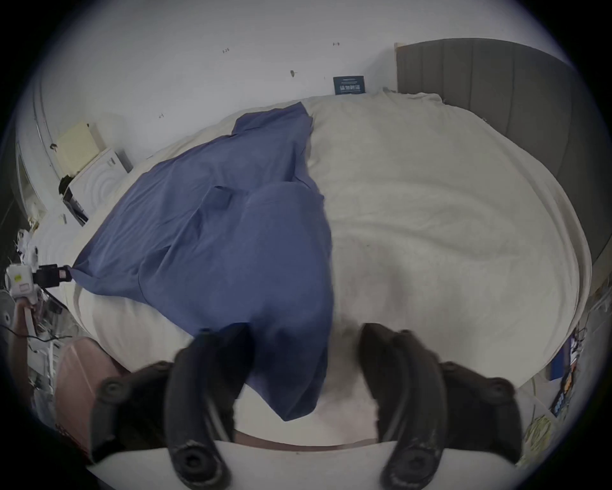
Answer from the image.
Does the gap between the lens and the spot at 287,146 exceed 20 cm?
yes
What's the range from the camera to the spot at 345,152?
I'd estimate 23.7 cm.
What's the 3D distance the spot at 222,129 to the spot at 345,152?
Around 60.4 cm, point to point.
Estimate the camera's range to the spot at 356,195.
Roughly 17.9 cm.
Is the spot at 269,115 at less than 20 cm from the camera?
no
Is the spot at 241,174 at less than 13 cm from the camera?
no
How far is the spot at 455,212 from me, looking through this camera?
I'd estimate 13.6 cm.
